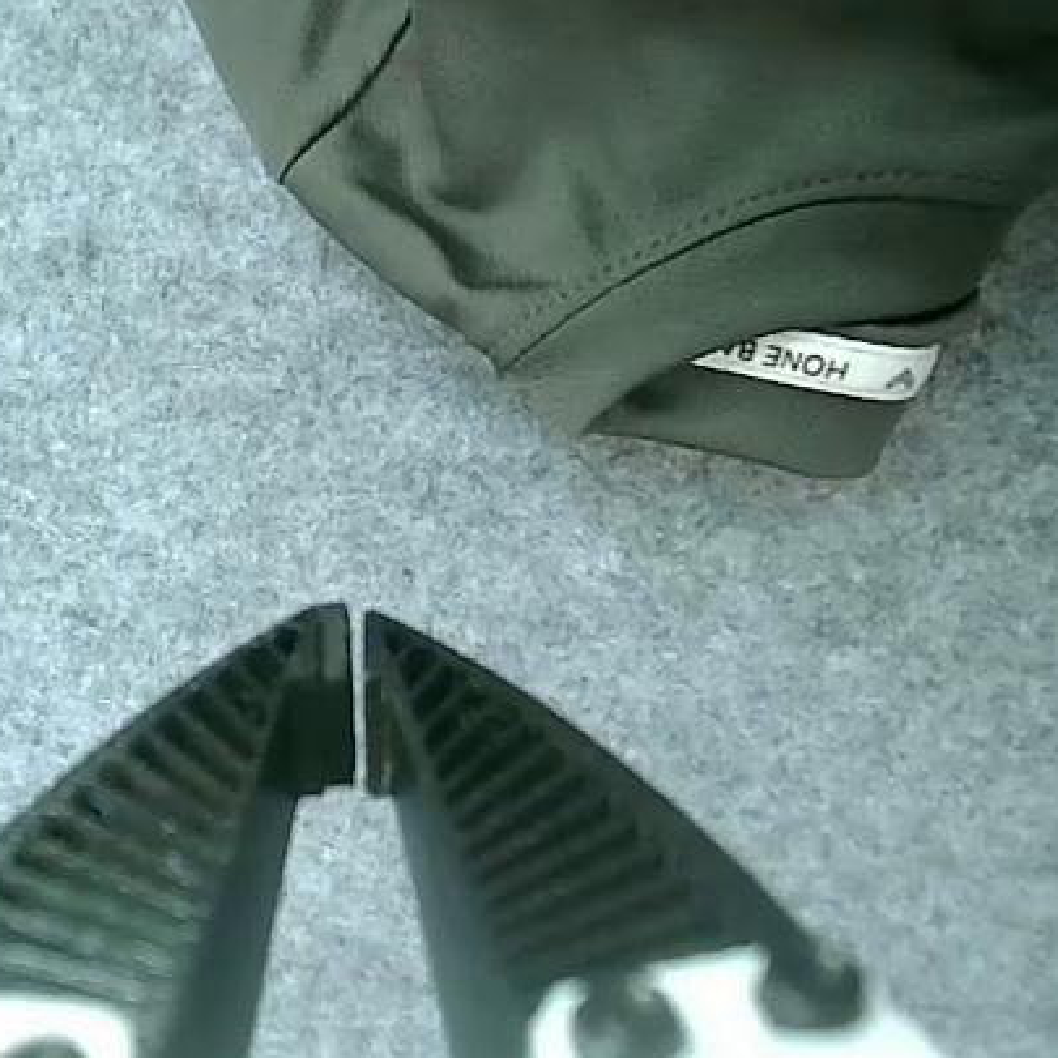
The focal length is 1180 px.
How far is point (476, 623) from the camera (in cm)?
24.2
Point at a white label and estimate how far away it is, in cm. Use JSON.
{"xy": [803, 359], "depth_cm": 19.4}
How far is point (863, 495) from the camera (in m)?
0.222
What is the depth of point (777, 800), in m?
0.234
